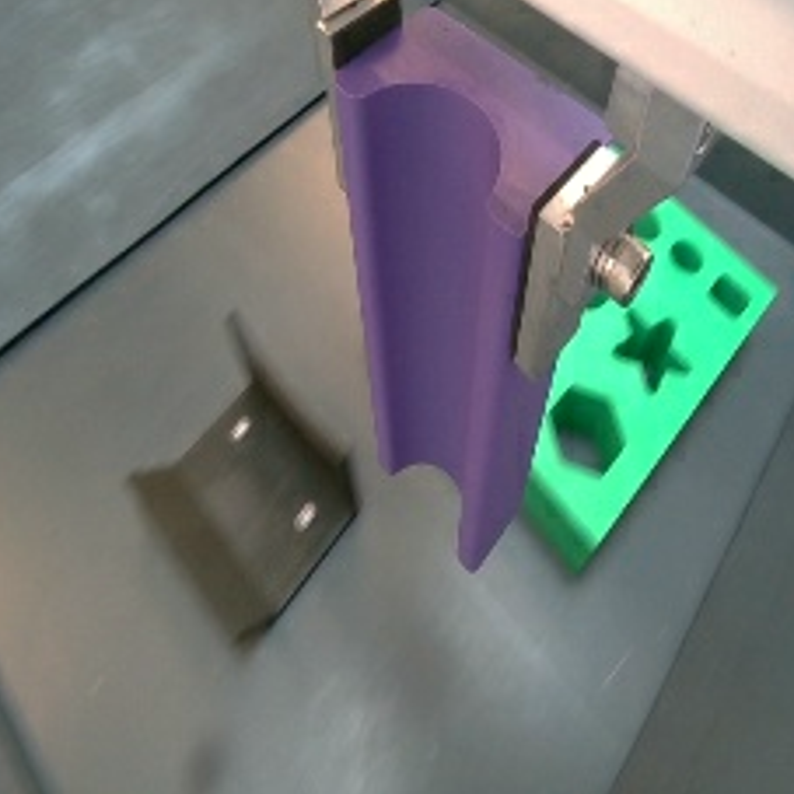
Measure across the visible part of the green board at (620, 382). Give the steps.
Real span ≈ 23.3 cm
Endpoints: (529, 511), (719, 243)
Span in the image = √((719 - 529)² + (511 - 243)²) = 329 px
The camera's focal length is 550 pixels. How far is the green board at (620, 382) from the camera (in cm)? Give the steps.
Distance from the camera = focal length × real span / span in the image = 550 × 23.3 / 329 = 39.0 cm
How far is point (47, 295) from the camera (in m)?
0.46
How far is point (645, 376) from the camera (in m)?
0.44
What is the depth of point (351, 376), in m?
0.45
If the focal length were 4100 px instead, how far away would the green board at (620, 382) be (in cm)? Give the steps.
Distance from the camera = focal length × real span / span in the image = 4100 × 23.3 / 329 = 290.4 cm
